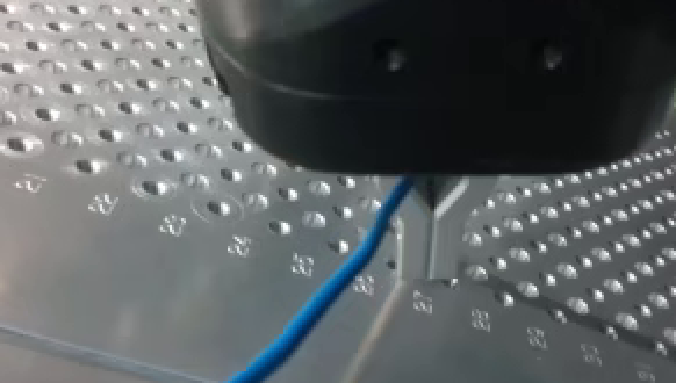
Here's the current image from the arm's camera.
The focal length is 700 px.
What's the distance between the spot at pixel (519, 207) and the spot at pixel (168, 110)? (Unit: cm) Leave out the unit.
14.5

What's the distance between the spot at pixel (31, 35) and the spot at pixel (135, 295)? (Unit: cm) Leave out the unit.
13.5

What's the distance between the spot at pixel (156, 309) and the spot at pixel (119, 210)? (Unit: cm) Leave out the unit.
4.0

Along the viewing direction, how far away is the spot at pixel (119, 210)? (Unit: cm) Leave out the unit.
20.7

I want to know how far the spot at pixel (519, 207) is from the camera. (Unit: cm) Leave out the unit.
29.1

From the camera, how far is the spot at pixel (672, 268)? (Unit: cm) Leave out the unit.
29.4

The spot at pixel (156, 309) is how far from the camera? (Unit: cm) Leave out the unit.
18.1

